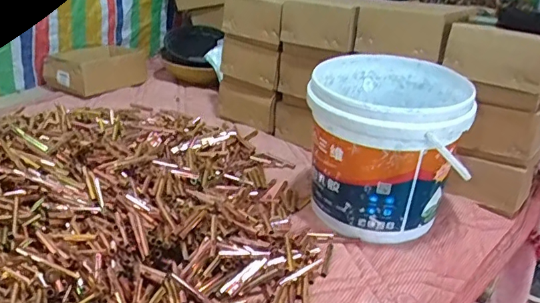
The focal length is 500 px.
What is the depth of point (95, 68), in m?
1.077
